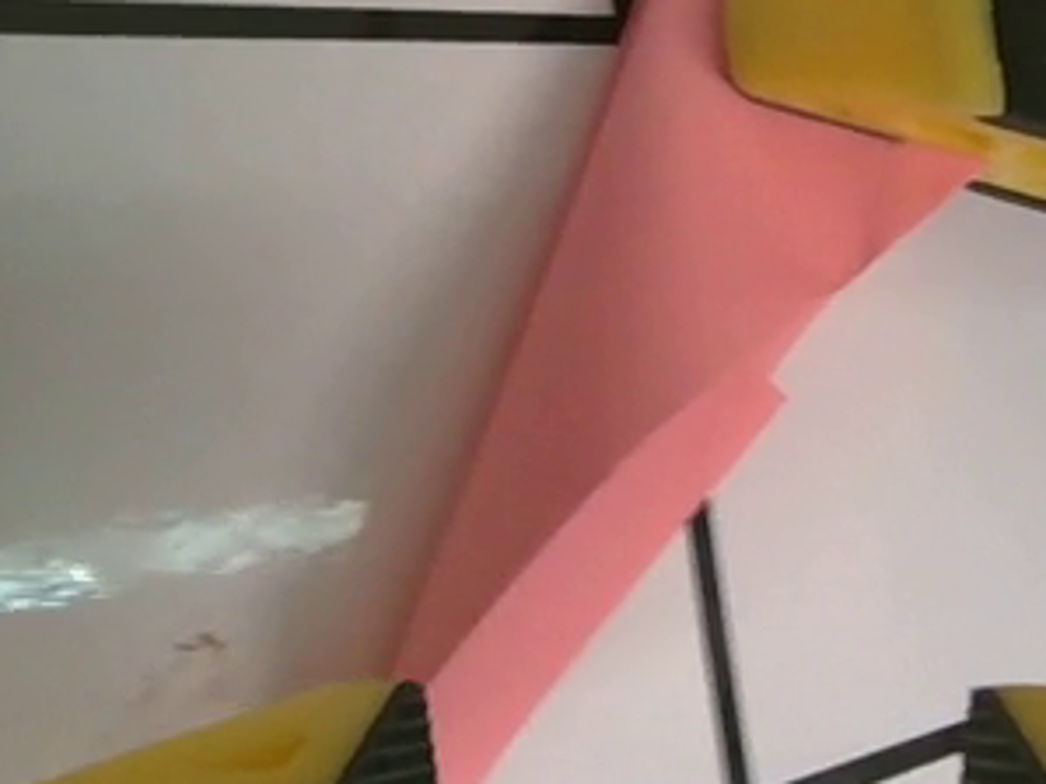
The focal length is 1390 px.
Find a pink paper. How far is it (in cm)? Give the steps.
Location: (722, 215)
Opposite edges: (605, 111), (913, 226)
Size in pixels = √((913 − 605)² + (226 − 111)²) = 329 px
Real size ≈ 4.1 cm
Distance = focal length × real size / size in pixels = 1390 × 4.1 / 329 = 17.3 cm
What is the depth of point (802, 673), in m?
0.179
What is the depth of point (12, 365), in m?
0.135
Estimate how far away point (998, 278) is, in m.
0.211
